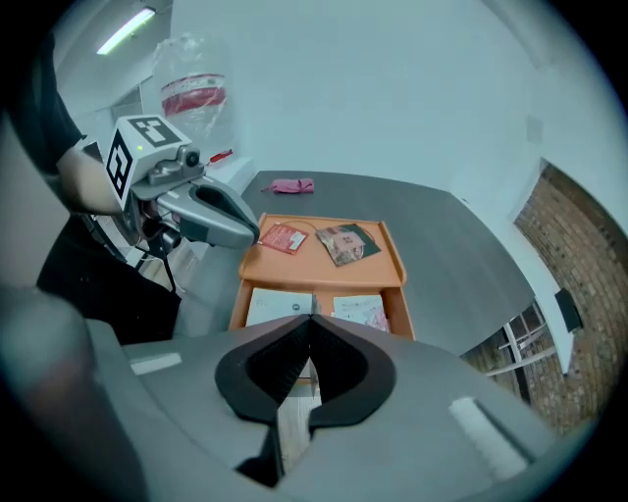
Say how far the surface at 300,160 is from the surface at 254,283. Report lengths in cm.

64.3 cm

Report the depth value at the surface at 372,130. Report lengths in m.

0.547 m

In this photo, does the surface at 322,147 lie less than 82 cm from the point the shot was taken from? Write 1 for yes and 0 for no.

1

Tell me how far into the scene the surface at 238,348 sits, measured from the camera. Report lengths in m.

0.054 m

